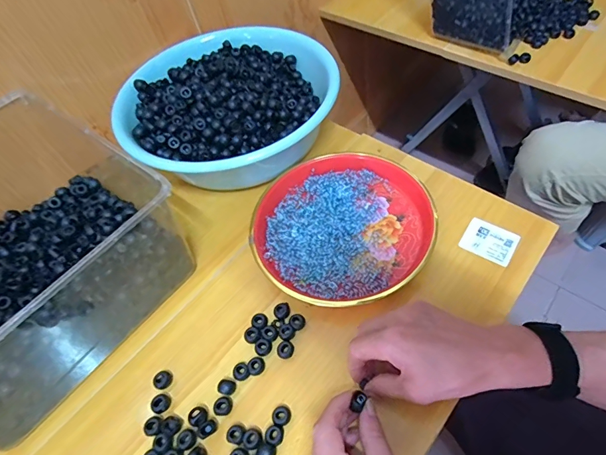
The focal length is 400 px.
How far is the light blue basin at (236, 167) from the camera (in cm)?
57.5
